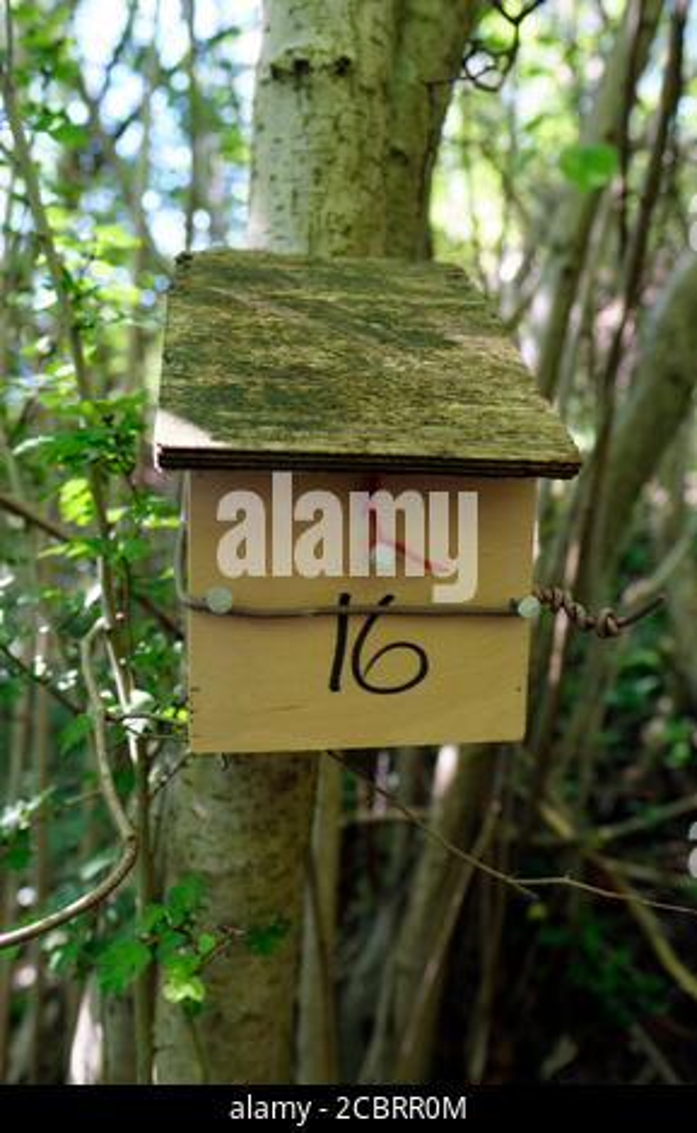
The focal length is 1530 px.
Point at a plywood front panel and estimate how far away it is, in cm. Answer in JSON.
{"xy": [358, 649], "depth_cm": 70.0}
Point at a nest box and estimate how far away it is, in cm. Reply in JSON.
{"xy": [353, 502], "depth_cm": 68.7}
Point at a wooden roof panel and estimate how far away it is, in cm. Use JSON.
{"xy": [343, 372], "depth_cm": 68.4}
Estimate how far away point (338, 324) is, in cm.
72.0
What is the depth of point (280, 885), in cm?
84.3
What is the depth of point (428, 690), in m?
0.71
